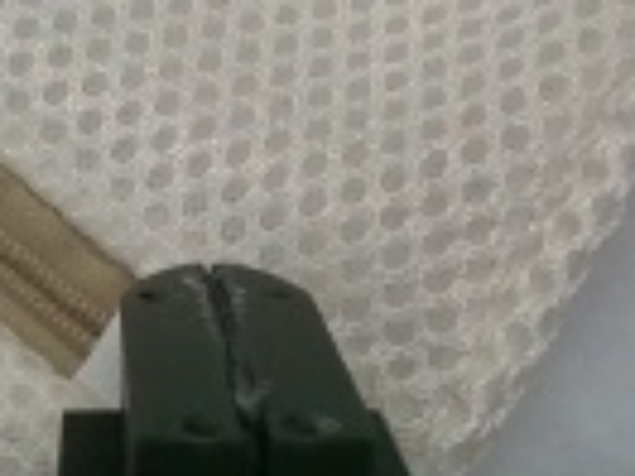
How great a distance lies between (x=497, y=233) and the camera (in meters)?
0.10

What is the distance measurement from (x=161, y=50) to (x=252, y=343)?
39 mm

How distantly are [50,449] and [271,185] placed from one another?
3.3 centimetres

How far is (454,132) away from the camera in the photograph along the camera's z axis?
0.341 ft

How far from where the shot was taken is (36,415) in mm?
92

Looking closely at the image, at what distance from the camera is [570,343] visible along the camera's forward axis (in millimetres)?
107

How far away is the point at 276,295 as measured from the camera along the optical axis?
93mm

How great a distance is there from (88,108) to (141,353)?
0.111 ft

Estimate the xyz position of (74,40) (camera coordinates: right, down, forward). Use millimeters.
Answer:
(-26, -21, 109)

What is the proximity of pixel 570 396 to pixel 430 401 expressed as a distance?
0.02 m

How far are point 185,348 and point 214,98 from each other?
3.2cm

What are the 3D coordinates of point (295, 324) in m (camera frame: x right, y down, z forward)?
(-0.002, 0.007, 0.089)

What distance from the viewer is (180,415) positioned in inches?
2.96

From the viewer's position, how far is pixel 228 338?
3.42 inches

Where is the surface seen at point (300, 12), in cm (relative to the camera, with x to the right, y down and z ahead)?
(-0.2, -2.3, 11.2)

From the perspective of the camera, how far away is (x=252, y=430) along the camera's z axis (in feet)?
0.25

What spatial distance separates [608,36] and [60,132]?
5.4 cm

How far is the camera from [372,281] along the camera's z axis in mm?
98
